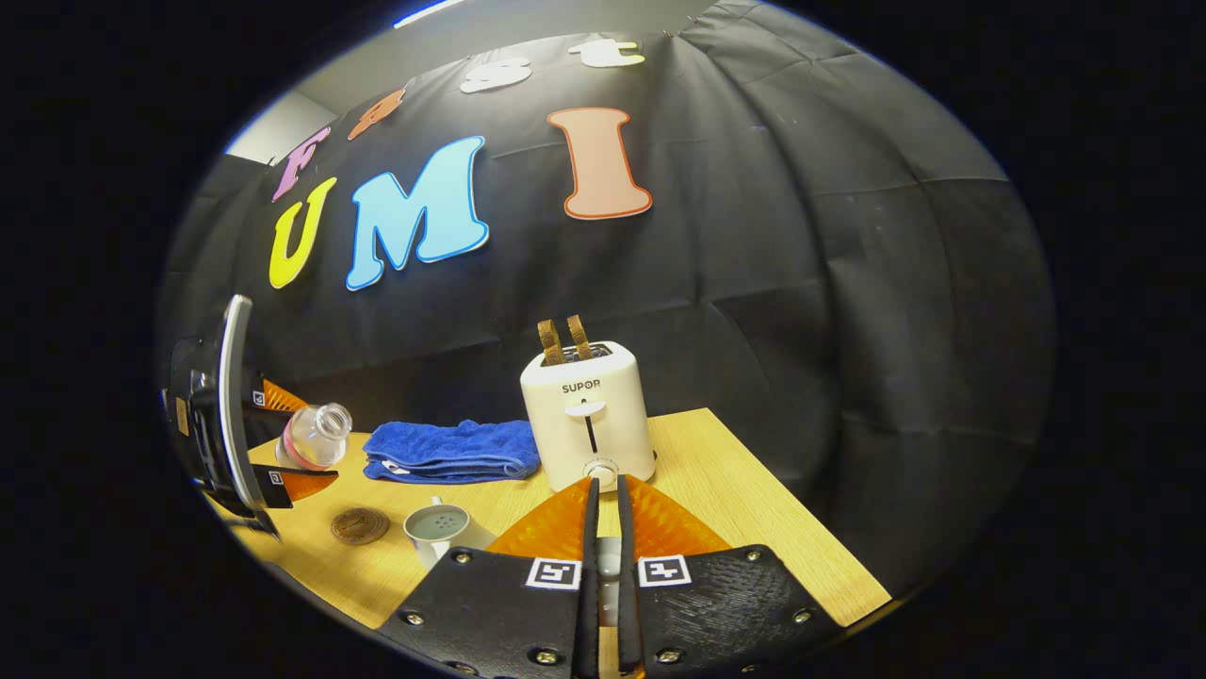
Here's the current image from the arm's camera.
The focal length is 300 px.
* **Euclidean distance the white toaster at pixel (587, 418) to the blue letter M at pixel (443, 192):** 53.6 centimetres
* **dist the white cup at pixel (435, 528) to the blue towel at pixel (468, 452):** 21.3 centimetres
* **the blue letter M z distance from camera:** 45.0 centimetres
